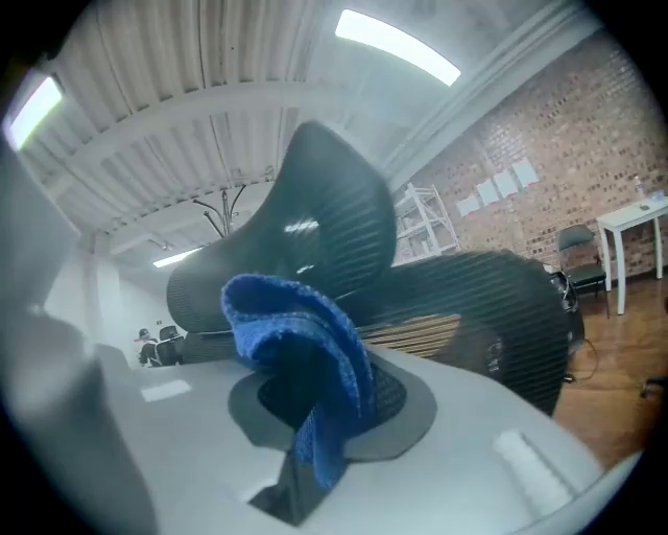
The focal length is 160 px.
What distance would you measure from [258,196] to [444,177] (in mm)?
2871

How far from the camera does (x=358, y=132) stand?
6.086 feet

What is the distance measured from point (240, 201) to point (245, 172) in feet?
1.483

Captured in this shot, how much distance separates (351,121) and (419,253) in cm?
233.9

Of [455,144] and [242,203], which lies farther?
[242,203]

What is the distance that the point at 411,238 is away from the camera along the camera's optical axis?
2.708m

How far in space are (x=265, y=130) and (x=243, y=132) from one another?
0.844ft

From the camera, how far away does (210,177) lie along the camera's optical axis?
1.713 m

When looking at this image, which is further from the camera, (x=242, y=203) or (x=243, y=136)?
(x=242, y=203)

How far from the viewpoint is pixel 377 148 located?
2292mm

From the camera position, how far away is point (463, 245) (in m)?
1.908

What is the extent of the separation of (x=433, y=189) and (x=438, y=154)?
1.786 ft

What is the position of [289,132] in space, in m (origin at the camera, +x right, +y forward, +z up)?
(-0.569, 1.579, 1.663)

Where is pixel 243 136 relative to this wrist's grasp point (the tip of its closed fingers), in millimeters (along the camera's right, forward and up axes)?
(-1066, 1276, 1568)

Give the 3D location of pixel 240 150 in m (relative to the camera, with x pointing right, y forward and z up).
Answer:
(-1.206, 1.567, 1.460)

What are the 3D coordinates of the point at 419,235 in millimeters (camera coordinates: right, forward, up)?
(1461, 2539, 523)

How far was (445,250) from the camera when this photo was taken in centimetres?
212.8

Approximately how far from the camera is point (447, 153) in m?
1.668

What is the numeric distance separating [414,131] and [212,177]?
2.853 metres

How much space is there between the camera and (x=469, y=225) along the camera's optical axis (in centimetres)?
176.8

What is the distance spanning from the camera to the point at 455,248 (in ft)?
6.703

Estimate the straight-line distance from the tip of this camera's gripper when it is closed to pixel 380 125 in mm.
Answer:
2754

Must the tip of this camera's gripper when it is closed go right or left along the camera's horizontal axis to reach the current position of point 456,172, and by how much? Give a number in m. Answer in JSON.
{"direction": "right", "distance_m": 1.684}
